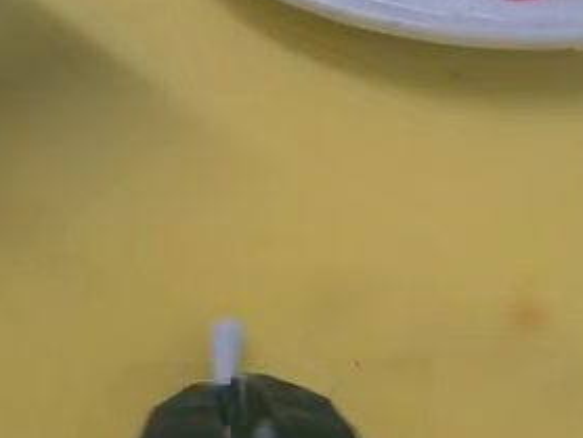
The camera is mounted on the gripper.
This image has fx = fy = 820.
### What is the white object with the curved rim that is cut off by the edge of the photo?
It looks like a plate or a shallow dish.

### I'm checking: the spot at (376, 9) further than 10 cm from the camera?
Yes

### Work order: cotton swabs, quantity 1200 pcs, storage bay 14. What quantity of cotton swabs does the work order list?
The work order lists 1200 pcs.

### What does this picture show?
It is a blurry close view of a yellow surface, with part of a white, round-edged object at the top right and a dark gripper holding or touching a thin white-ended item at the bottom.

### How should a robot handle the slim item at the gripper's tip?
It should use a light, steady grip, since something that thin could bend or snap.

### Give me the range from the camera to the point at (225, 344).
11.2 cm

